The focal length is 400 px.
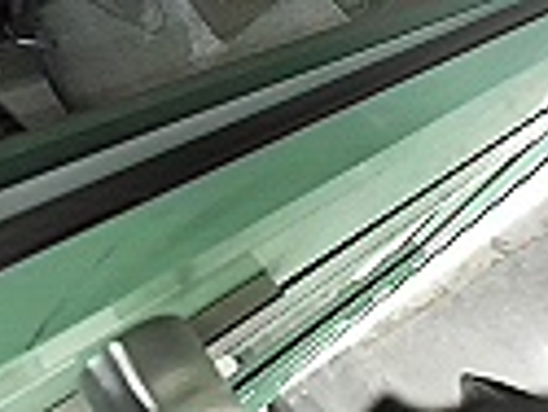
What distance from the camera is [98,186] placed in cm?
12.9

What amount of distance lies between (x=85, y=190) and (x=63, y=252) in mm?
21

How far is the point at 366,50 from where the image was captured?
16.0cm

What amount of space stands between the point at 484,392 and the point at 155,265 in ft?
0.535

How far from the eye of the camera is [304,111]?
147 mm

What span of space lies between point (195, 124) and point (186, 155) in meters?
0.013

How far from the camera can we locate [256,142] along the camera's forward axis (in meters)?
0.143

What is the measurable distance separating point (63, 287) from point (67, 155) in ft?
0.142

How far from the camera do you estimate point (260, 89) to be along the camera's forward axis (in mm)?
149

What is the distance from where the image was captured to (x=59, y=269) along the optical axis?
0.384 ft

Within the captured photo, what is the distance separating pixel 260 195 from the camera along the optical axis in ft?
0.474

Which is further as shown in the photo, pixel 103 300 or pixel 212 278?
pixel 212 278

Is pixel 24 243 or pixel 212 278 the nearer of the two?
pixel 24 243

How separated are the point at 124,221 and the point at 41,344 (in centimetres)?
4.3

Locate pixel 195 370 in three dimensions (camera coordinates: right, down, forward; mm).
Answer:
(-26, 55, 132)

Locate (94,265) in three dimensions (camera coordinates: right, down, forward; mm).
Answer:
(-55, 18, 121)

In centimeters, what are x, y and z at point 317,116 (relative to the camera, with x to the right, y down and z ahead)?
(1.6, -3.3, 14.7)

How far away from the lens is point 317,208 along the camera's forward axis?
0.170 meters

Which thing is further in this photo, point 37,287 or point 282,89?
point 282,89

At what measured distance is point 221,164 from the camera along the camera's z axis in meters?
0.139
